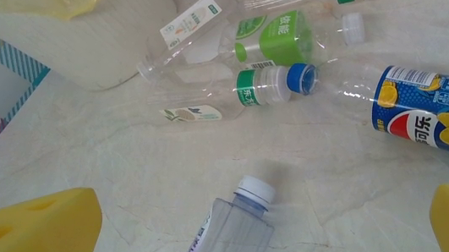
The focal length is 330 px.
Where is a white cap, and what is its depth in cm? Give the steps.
Position in the image: (256, 190)
Endpoints: (240, 182), (273, 199)
Size in pixels = sqrt((273 - 240)^2 + (199 - 182)^2) = 37 px
Physical size ≈ 3.1 cm
Distance = focal length * physical size / size in pixels = 330 * 3.1 / 37 = 27.6 cm
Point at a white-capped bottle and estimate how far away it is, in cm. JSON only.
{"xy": [230, 243], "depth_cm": 25.3}
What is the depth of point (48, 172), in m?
0.473
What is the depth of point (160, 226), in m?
0.342
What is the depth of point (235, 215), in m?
0.260
